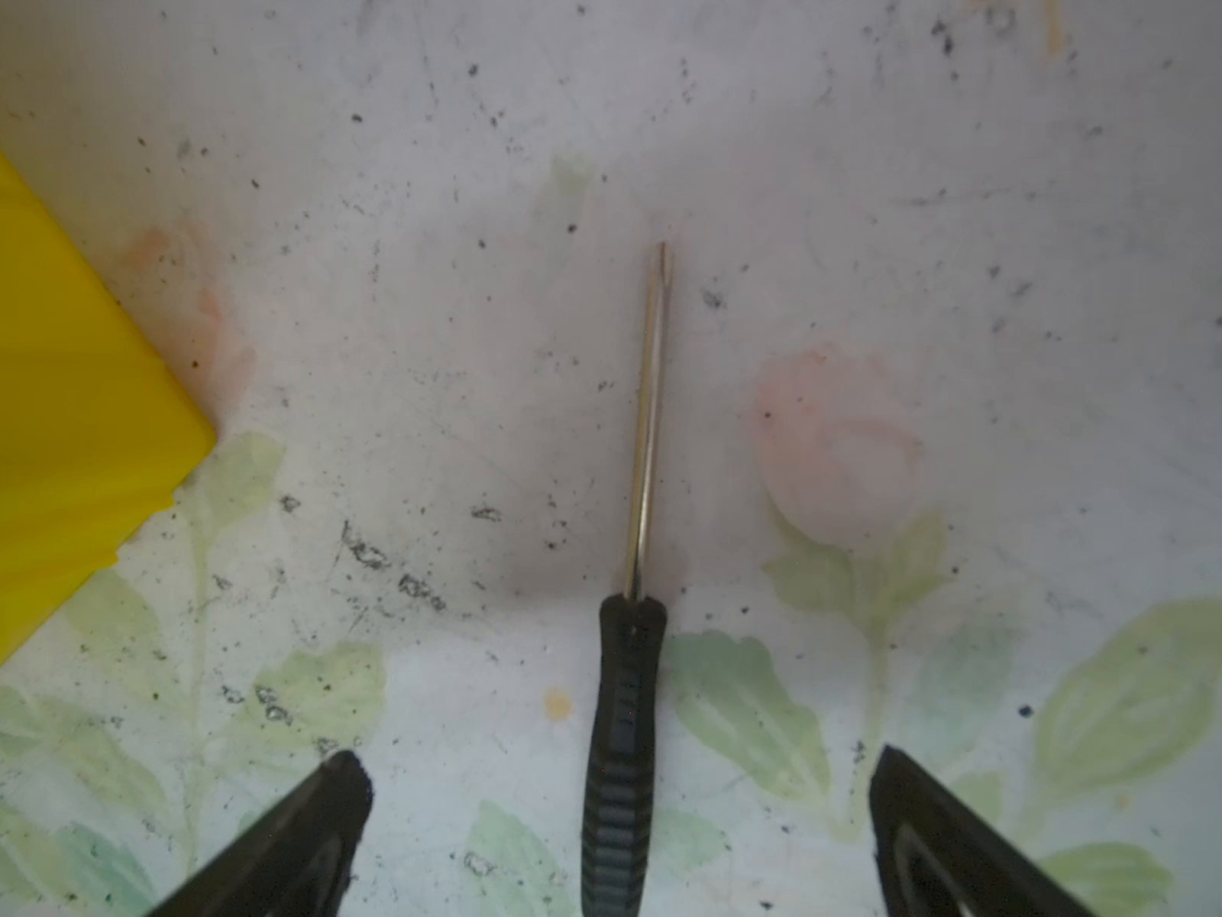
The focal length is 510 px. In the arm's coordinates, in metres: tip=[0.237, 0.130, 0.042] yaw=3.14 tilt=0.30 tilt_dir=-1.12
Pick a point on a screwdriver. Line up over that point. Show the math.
Screwdriver: at (632, 616)
Where the gripper would land: (625, 696)
Offset right in the image ~ 0.002 m
Offset up in the image ~ 0.017 m
Image right, in the arm's axes = (cos(yaw), sin(yaw)) = (cos(3.14), sin(3.14)) = (-1.000, 0.002)
Image up, in the arm's axes = (-sin(yaw), cos(yaw)) = (-0.002, -1.000)
Move = offset right * image right + offset up * image up = 0.002 * (-1.000, 0.002) + 0.017 * (-0.002, -1.000) = (-0.002, -0.017) m
New position = tip + move = (0.237, 0.130) + (-0.002, -0.017) = (0.235, 0.113) m
Length of the move = sqrt((-0.002)**2 + (-0.017)**2) = 0.017 m
Lined up before moving (within 0.02 m)? 0.017 < 0.02, so yes
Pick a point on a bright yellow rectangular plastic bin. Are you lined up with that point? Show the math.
Bright yellow rectangular plastic bin: at (52, 431)
Where the gripper would land: (625, 696)
Offset right in the image ~ -0.098 m
Offset up in the image ~ 0.058 m
Image right, in the arm's axes = (cos(yaw), sin(yaw)) = (cos(3.14), sin(3.14)) = (-1.000, 0.002)
Image up, in the arm's axes = (-sin(yaw), cos(yaw)) = (-0.002, -1.000)
Move = offset right * image right + offset up * image up = -0.098 * (-1.000, 0.002) + 0.058 * (-0.002, -1.000) = (0.098, -0.058) m
New position = tip + move = (0.237, 0.130) + (0.098, -0.058) = (0.335, 0.072) m
Length of the move = sqrt(0.098**2 + (-0.058)**2) = 0.114 m
Lined up (within 0.02 m)? 0.114 >= 0.02, so no
